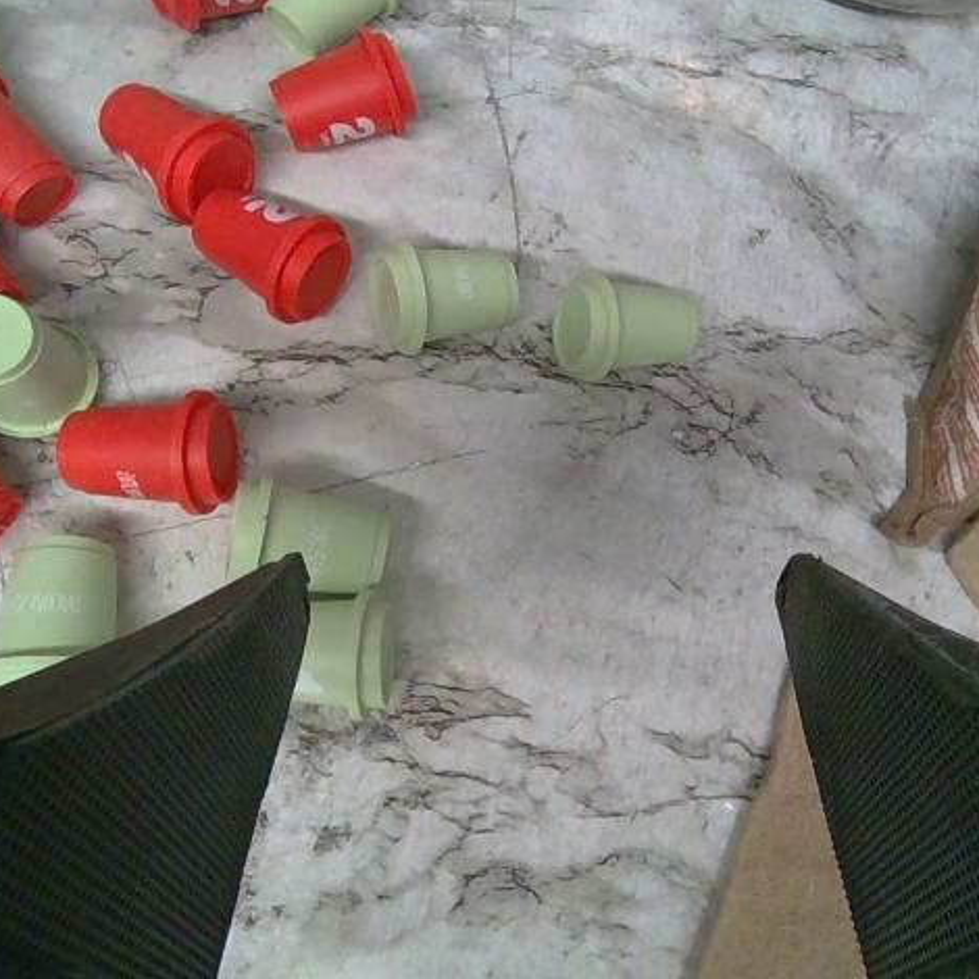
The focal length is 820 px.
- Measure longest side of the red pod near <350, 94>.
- 4.4 cm
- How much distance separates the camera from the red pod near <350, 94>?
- 27.3 cm
